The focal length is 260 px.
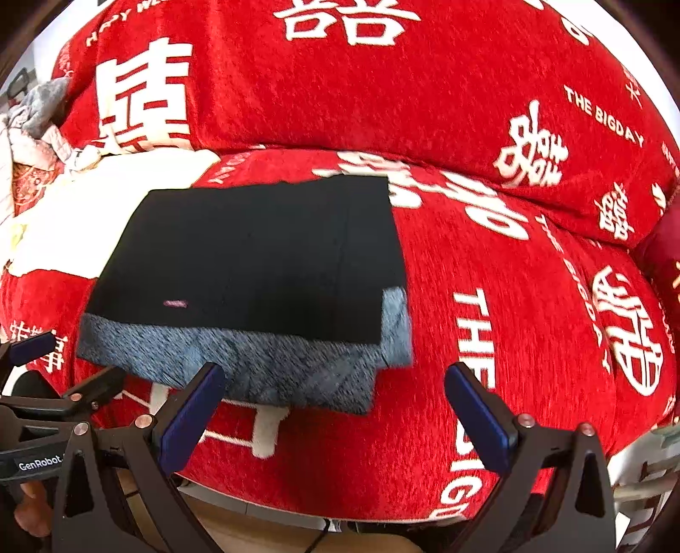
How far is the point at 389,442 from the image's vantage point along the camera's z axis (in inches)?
7.05

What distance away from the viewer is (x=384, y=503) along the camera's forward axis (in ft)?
0.510

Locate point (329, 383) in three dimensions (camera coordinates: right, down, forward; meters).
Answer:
(-0.003, 0.053, 0.140)

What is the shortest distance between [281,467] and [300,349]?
0.363ft

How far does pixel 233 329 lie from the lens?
155 mm

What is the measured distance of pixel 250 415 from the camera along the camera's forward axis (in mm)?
187

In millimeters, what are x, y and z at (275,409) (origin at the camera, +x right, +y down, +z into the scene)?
(-47, 97, 191)

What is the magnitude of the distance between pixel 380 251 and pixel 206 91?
0.504 metres

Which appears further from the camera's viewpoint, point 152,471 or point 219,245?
point 219,245

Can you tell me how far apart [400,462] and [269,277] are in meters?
0.175

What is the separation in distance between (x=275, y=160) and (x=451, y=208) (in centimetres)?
30.7

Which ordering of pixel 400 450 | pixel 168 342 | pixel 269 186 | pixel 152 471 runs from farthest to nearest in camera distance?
1. pixel 269 186
2. pixel 400 450
3. pixel 168 342
4. pixel 152 471

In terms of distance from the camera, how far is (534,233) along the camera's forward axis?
1.158 ft

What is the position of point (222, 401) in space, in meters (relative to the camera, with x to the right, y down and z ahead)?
(-0.093, 0.094, 0.190)

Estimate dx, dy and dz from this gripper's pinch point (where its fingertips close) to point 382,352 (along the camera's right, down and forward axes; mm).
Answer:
(28, 2, 22)

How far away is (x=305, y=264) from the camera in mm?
180

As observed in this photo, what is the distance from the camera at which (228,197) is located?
22.5cm

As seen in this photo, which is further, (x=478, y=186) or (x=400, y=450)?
(x=478, y=186)

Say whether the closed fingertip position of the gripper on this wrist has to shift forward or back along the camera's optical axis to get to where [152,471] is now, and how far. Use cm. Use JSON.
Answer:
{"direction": "back", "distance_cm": 8.7}

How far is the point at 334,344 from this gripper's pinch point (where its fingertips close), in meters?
0.021

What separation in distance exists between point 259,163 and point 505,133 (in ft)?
1.483

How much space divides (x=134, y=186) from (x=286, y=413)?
0.475 m

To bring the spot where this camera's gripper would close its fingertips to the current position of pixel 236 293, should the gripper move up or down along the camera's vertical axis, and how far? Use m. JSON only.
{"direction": "up", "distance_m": 0.033}

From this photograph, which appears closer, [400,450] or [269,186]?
[400,450]

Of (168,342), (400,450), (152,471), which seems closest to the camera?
(152,471)

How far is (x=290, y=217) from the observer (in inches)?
7.97

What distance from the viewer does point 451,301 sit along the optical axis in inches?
9.66
